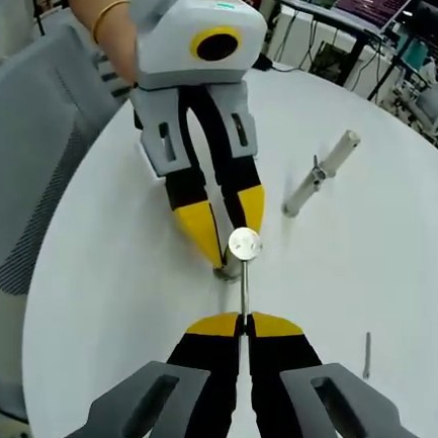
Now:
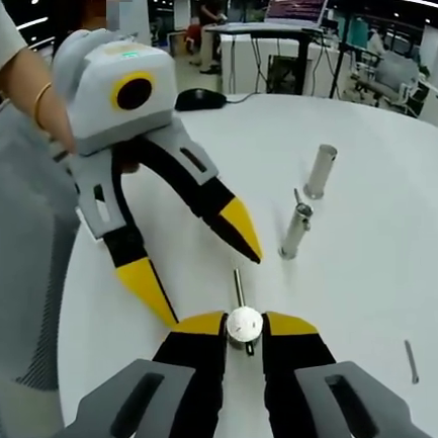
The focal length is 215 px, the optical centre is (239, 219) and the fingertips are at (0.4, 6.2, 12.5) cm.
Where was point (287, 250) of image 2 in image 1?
[290, 208]
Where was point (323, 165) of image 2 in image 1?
[344, 149]
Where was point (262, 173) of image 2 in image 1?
[287, 137]
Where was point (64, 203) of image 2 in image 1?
[92, 116]
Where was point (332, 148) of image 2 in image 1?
[356, 136]
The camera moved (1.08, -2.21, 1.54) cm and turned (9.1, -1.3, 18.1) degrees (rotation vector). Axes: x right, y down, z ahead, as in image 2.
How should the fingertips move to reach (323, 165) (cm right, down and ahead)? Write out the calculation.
In image 1: (344, 149)
Lens distortion: too large to triangulate
Depth by eye ≈ 20.5 cm
Right of the camera ≈ 8.7 cm
Down from the camera ≈ -5.6 cm
Offset = (right, down, depth) - fingertips = (8.7, -5.6, 20.5) - (0.4, 6.2, 12.5) = (8.3, -11.8, 8.0) cm
Would the fingertips close on that exact spot? no
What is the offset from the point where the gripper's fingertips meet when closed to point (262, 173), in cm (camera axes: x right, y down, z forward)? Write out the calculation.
In image 1: (287, 137)
Lens distortion: too large to triangulate
Depth by eye ≈ 26.5 cm
Right of the camera = (x - centre x) * depth / focal length = (262 - 239) * 26.5 / 215 = 2.8 cm
Down from the camera = (y - centre y) * depth / focal length = (173 - 219) * 26.5 / 215 = -5.7 cm
Offset = (right, down, depth) - fingertips = (2.8, -5.7, 26.5) - (0.4, 6.2, 12.5) = (2.4, -11.9, 14.0) cm
Would the fingertips close on that exact spot? no
